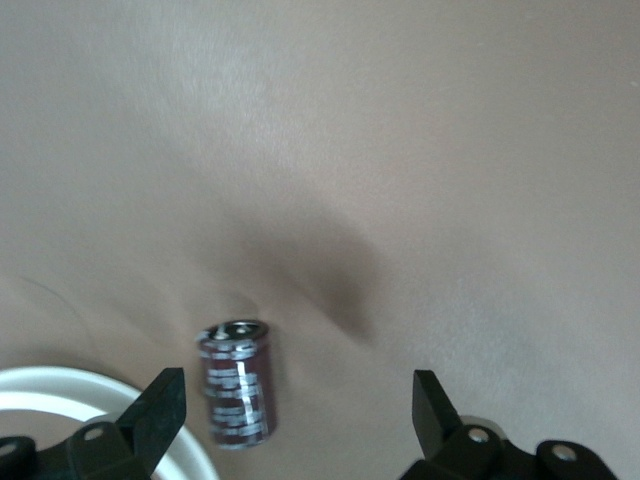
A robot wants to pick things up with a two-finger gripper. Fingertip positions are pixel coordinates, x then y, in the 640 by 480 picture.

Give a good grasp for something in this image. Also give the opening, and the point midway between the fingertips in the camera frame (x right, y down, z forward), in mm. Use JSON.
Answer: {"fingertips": [[191, 378], [299, 366]], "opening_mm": 49, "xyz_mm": [-35, 58, 174]}

